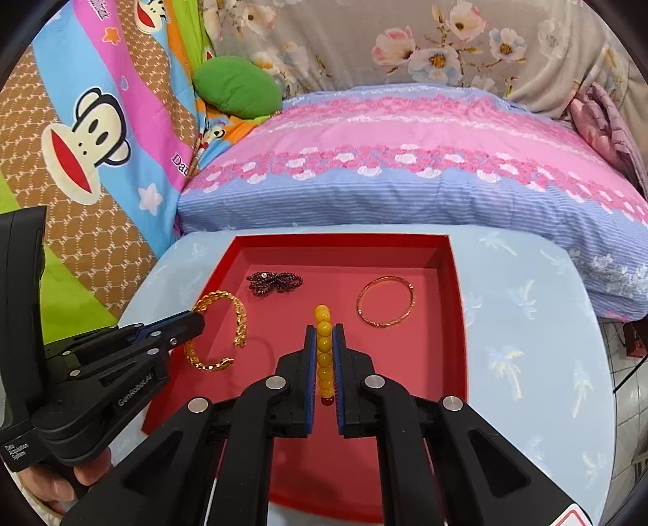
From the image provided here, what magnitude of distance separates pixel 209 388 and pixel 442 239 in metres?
0.27

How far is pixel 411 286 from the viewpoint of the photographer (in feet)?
0.81

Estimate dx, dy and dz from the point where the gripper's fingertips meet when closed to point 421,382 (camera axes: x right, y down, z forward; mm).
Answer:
(79, 55, 54)

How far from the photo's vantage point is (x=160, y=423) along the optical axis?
6.32 inches

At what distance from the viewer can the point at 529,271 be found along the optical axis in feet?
0.74

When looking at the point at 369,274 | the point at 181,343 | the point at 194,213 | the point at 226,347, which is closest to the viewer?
the point at 181,343

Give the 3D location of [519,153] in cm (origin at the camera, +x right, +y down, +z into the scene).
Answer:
(40.7, -24.9, 36.1)

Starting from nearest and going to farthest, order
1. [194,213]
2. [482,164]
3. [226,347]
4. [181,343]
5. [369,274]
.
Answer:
[181,343], [226,347], [369,274], [482,164], [194,213]

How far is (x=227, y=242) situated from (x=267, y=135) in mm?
393

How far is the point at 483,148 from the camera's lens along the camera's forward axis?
1.250ft

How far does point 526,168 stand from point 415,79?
28.60 inches

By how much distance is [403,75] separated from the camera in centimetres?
74.3

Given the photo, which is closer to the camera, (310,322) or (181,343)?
(181,343)

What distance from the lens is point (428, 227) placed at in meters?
0.31

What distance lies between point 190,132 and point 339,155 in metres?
0.40

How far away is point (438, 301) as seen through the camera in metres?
0.23

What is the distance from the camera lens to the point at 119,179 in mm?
304

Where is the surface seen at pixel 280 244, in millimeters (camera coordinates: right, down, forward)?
(-50, -31, 280)

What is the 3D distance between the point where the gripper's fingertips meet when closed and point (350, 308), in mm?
121

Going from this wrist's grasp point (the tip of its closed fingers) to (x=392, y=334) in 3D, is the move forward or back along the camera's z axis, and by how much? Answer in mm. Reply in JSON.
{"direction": "forward", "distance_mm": 91}

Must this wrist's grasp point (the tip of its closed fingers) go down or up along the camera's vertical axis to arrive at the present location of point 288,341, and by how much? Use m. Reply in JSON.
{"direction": "down", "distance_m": 0.031}

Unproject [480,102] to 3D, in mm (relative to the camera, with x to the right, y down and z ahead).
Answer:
(531, -584, 587)

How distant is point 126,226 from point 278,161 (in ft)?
1.01

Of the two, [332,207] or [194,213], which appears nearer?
[332,207]

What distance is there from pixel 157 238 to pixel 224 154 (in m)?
0.30

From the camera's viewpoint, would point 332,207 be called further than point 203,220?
No

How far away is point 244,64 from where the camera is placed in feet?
2.08
